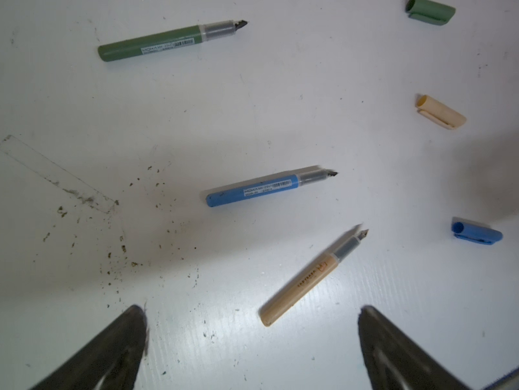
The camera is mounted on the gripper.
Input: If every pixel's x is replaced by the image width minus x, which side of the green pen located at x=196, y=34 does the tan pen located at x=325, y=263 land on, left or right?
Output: left
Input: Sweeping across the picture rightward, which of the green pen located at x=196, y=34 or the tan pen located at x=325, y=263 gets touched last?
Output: the tan pen
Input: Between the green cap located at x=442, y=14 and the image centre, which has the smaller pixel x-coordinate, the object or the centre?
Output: the centre
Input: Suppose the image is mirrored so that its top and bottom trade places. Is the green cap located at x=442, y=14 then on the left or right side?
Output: right
